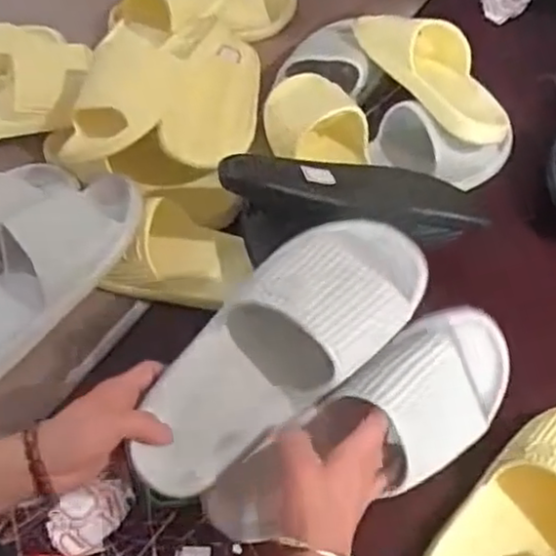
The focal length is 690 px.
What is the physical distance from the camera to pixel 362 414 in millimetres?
486

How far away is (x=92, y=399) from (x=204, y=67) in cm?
42.7

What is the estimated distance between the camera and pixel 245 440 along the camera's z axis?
0.510m

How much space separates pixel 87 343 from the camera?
730 mm

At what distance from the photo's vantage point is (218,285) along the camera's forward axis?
730 mm

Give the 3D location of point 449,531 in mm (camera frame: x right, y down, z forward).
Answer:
(145, 215, 589)

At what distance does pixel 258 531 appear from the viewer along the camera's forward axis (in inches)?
21.49

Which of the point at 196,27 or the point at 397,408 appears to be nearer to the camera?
the point at 397,408

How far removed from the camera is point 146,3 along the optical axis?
86.8 cm

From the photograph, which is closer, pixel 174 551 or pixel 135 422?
pixel 135 422

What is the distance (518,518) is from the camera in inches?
23.48

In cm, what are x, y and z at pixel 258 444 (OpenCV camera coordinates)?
(-1.5, 12.4, 51.5)

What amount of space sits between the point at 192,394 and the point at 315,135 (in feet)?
1.233

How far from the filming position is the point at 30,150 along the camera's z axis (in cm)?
84.2

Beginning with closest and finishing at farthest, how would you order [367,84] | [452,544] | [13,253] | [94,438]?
[94,438]
[452,544]
[13,253]
[367,84]

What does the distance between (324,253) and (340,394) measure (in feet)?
0.348

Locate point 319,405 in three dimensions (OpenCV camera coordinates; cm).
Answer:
(3.0, 9.4, 51.1)

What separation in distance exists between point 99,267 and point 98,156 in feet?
0.377

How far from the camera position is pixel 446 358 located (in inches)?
19.74

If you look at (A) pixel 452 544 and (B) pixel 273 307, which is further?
(A) pixel 452 544

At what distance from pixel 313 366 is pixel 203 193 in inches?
13.35

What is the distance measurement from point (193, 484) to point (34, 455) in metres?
0.114

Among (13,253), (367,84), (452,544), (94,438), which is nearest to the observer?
(94,438)
